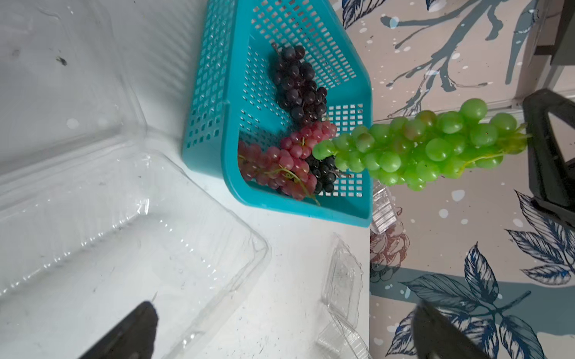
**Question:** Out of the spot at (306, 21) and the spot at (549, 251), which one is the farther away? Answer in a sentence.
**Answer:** The more distant is the spot at (549, 251).

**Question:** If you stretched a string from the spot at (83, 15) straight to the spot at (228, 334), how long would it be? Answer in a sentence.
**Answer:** I'd say 32.4cm.

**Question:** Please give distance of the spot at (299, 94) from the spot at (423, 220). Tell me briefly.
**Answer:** Around 58.3cm, point to point.

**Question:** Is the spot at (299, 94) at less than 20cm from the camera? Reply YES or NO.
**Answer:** NO.

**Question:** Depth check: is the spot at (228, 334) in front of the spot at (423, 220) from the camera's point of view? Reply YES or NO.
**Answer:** YES.

